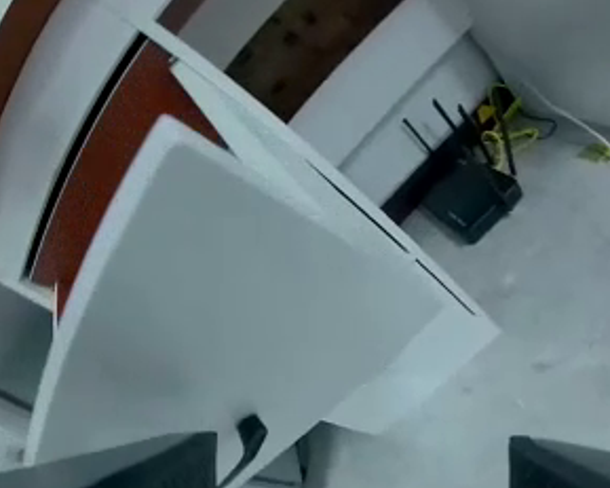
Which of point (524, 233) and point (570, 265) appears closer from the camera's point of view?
point (570, 265)

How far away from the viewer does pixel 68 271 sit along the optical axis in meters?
0.337

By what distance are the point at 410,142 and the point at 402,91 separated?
0.150 m

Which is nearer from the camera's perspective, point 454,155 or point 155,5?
point 155,5

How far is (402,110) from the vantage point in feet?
2.582

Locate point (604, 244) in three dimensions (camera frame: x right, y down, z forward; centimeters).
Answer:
(51.7, -1.3, 42.0)

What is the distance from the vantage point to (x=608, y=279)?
38.5cm

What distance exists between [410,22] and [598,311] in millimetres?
708

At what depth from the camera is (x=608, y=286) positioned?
1.246ft

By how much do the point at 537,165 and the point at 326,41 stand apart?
1.958ft

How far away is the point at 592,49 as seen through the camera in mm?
407

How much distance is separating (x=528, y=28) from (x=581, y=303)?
1.813ft

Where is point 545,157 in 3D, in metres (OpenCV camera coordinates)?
(0.564, -0.222, 0.635)

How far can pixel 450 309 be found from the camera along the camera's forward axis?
0.453m

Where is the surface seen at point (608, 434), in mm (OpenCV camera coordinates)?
(400, 247, 269)

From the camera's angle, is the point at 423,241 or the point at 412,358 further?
the point at 423,241

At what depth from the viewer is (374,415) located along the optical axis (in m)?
0.543

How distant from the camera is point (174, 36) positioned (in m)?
0.251

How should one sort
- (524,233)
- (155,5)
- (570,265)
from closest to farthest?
(155,5) < (570,265) < (524,233)

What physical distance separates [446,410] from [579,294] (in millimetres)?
312

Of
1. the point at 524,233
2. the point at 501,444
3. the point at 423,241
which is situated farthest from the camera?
the point at 423,241

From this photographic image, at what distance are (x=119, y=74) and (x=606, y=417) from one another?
69.2 centimetres

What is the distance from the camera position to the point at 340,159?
768 millimetres
